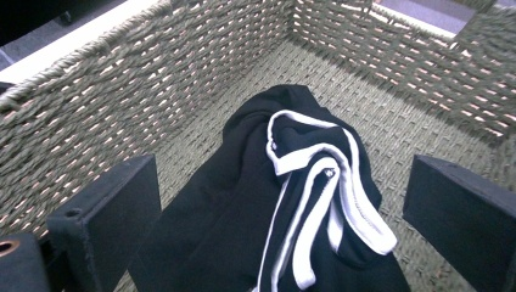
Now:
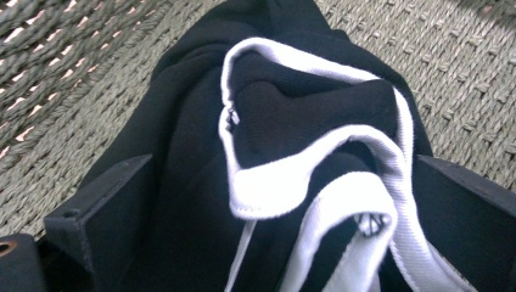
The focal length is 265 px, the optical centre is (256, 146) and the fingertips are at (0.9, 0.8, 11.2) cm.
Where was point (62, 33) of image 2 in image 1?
[180, 102]
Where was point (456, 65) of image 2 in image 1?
[393, 128]
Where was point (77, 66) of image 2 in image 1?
[179, 119]
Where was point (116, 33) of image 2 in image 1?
[199, 102]
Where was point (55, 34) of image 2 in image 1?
[176, 102]
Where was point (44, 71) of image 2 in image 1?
[166, 120]
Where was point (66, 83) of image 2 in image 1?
[171, 128]
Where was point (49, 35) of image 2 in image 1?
[174, 103]
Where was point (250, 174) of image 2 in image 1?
[283, 158]
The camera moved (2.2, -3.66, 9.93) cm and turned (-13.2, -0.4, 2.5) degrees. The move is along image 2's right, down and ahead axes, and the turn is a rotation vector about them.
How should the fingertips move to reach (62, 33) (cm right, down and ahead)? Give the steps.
In image 1: (180, 102)
Lens distortion: small
Corrected for the turn = (180, 102) rotated by (13.2, 0.4, -2.5) degrees = (174, 39)
Parallax in x = 174 - 62 = 112 px
Pixels from centre = 174 - 256 = -82 px
Depth = (focal length × move right - pixels from centre × move ahead) / parallax = (265 × 2.2 - (-82) × 9.93) / 112 = (583 - (-814.26)) / 112 = 1397.26 / 112 = 12.5 cm
Right of the camera ≈ -9.3 cm
Down from the camera ≈ -5.4 cm
From the fingertips = (right, down, depth) - fingertips = (-9.3, -5.4, 12.5) - (0.9, 0.8, 11.2) = (-10.2, -6.2, 1.3) cm
Would the fingertips close on that exact spot? no
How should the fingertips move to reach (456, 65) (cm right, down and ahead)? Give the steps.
In image 1: (393, 128)
Lens distortion: small
Corrected for the turn = (393, 128) rotated by (13.2, 0.4, -2.5) degrees = (399, 58)
Parallax in x = 399 - 456 = -57 px
Pixels from centre = 399 - 256 = 143 px
Depth = (focal length × move right - pixels from centre × move ahead) / parallax = (265 × 2.2 - 143 × 9.93) / (-57) = (583 - 1419.99) / (-57) = -836.99 / (-57) = 14.7 cm
Right of the camera ≈ 11.2 cm
Down from the camera ≈ -4.6 cm
From the fingertips = (right, down, depth) - fingertips = (11.2, -4.6, 14.7) - (0.9, 0.8, 11.2) = (10.3, -5.4, 3.5) cm
Would the fingertips close on that exact spot? no
